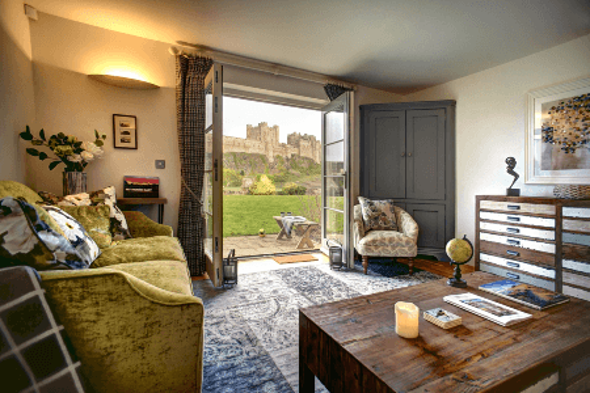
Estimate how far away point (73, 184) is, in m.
2.44
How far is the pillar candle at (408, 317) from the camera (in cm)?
105.0
